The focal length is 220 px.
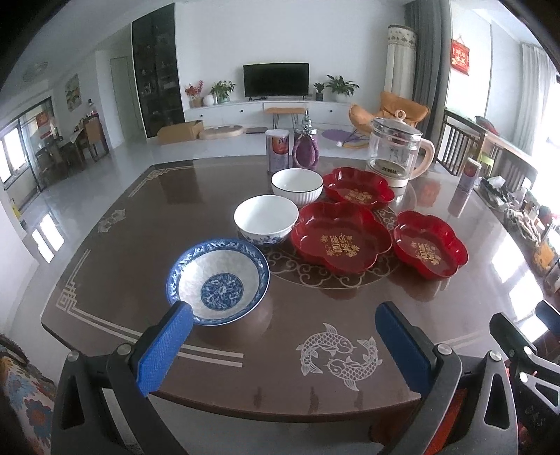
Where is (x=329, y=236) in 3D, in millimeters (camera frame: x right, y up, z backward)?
(87, 7, -404)

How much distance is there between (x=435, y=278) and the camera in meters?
0.304

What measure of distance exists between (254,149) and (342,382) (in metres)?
2.258

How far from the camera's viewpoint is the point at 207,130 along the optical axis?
2568mm

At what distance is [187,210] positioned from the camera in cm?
48.2

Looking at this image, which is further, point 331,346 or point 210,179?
point 210,179

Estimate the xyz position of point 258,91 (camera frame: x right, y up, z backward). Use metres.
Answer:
(-0.334, 2.013, -2.401)

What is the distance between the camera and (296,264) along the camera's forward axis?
365 mm

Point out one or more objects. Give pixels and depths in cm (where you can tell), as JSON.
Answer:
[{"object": "dark table", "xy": [116, 280], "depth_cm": 32.7}, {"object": "blue-patterned bowl", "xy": [218, 282], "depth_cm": 32.9}, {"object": "white ribbed bowl", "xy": [296, 186], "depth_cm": 49.0}, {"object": "purple bottle", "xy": [305, 149], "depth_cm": 53.5}, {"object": "can", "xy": [278, 151], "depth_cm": 54.3}, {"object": "glass kettle", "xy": [397, 152]}]

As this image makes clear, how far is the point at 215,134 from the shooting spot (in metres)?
2.420

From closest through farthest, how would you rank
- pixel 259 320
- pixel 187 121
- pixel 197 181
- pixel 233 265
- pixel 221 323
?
pixel 221 323 < pixel 259 320 < pixel 233 265 < pixel 197 181 < pixel 187 121

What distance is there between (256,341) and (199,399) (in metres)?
0.115

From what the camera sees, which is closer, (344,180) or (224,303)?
(224,303)

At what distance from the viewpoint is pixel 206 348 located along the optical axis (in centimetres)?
25.6

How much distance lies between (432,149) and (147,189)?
2.934 feet

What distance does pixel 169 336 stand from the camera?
79 millimetres

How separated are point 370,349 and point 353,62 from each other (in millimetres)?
3177

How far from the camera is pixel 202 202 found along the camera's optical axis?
0.505 m
